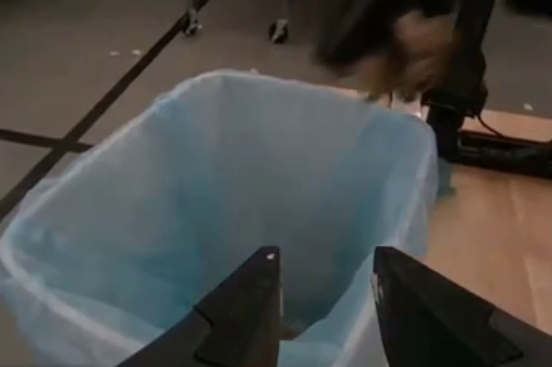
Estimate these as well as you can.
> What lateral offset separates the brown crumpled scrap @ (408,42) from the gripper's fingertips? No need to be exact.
Right: 6 cm.
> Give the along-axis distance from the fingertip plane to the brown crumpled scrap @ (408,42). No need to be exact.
About 18 cm.
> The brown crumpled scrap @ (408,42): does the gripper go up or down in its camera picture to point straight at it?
Up.
